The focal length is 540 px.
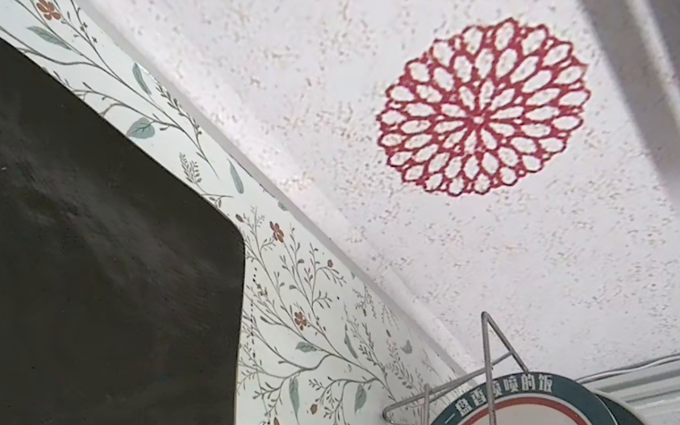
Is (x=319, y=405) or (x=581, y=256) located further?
(x=581, y=256)

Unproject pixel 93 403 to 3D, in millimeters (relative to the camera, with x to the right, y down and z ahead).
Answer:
(-114, 83, 229)

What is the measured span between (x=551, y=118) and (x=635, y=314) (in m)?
0.311

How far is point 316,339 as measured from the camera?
1.494ft

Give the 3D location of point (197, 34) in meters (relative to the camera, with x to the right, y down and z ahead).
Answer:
(-0.122, -0.137, 0.447)

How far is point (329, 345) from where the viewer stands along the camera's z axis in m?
0.469

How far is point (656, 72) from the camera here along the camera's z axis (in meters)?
0.492

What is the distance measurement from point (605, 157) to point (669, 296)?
229mm

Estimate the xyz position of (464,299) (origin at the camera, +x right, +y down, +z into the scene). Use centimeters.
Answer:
(14.2, 10.2, 68.8)

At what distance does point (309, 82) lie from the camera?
0.485 m

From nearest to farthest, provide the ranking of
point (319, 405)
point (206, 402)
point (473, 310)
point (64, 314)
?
point (64, 314), point (206, 402), point (319, 405), point (473, 310)

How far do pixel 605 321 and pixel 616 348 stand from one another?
0.062 meters

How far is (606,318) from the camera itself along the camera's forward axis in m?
0.711

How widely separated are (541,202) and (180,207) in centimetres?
38.8

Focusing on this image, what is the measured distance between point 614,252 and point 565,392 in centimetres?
26.2

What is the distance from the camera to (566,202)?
58.4 centimetres

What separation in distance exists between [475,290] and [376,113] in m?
0.270

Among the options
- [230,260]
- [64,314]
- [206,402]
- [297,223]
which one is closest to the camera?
[64,314]

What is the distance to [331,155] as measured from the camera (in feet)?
1.762

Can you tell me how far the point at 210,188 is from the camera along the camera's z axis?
415 mm

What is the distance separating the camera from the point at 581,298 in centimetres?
68.7

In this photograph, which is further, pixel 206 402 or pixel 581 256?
pixel 581 256

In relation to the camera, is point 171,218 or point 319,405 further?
point 319,405
